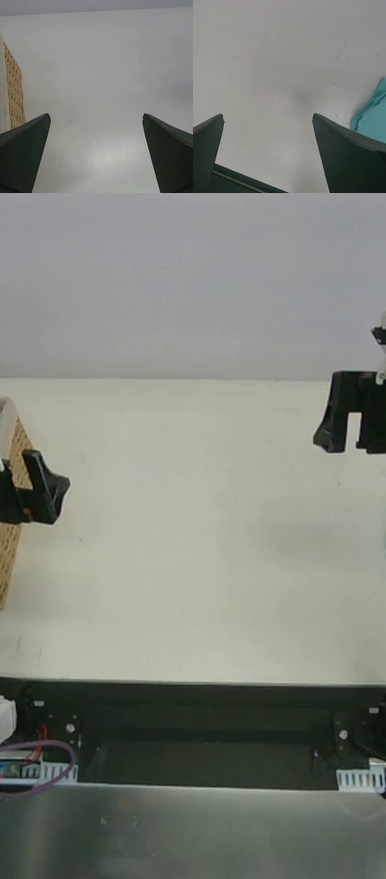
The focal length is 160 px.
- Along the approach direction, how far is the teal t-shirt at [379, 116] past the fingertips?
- Projected onto the approach axis, the distance from the fingertips to the teal t-shirt at [379, 116] comes to 4.5 in.
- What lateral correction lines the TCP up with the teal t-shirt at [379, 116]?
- The off-center distance of the teal t-shirt at [379, 116] from the gripper centerline is 10.1 in to the right.
